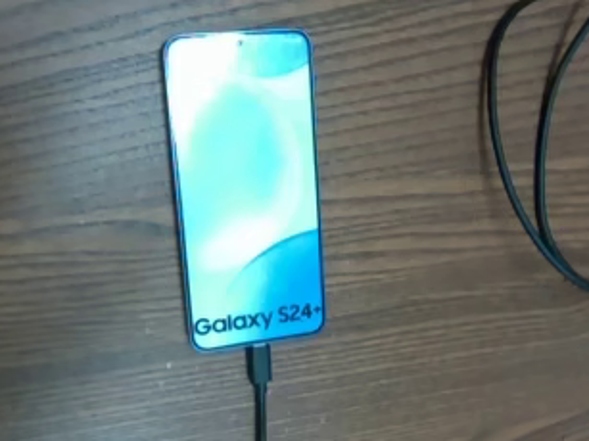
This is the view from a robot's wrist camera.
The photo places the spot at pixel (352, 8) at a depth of 33.9 centimetres.
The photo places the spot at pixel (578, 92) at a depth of 40.0 centimetres.
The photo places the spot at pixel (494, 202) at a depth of 38.5 centimetres.
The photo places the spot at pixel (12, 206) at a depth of 28.2 centimetres.
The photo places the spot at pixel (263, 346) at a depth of 33.2 centimetres.
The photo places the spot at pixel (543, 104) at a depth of 39.1 centimetres.
